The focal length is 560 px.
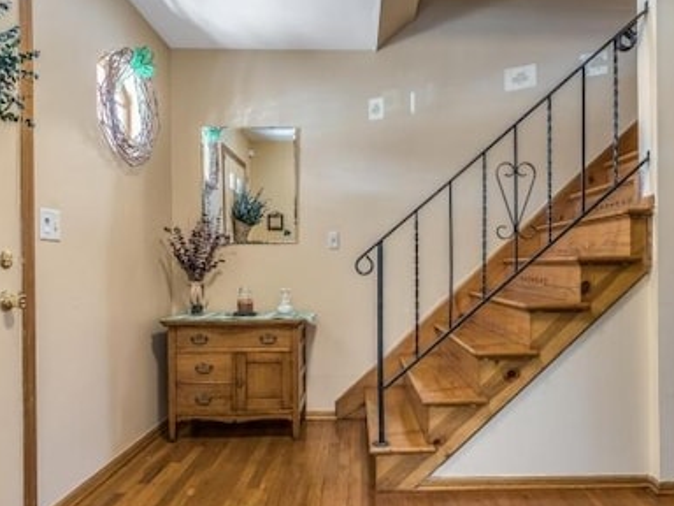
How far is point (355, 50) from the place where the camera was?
3.80m

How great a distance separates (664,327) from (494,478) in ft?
3.36

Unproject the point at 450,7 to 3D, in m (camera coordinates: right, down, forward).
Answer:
(0.77, -1.63, 3.78)

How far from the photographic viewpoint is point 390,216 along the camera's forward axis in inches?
148

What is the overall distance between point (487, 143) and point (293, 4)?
150 centimetres

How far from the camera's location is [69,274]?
8.10 feet

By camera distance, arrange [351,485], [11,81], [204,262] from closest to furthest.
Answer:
1. [11,81]
2. [351,485]
3. [204,262]

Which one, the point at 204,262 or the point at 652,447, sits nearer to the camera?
the point at 652,447

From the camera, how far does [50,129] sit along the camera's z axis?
2.36 meters

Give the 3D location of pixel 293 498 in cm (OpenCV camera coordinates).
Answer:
(-18, 108, 241)

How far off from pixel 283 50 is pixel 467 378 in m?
2.48

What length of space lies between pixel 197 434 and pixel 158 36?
2.48 metres

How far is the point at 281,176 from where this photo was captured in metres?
3.83

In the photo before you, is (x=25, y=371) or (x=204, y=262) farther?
(x=204, y=262)

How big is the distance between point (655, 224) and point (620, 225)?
0.49ft

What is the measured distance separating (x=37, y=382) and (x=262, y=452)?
1.28 meters

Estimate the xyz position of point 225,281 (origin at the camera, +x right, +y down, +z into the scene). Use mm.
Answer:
(-742, 203, 3820)

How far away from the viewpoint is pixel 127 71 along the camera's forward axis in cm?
313

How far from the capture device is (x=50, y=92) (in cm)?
237

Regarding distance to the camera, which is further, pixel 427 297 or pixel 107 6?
pixel 427 297

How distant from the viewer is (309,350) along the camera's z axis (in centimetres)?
373

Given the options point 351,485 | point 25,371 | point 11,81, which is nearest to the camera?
point 11,81

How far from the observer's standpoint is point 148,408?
129 inches
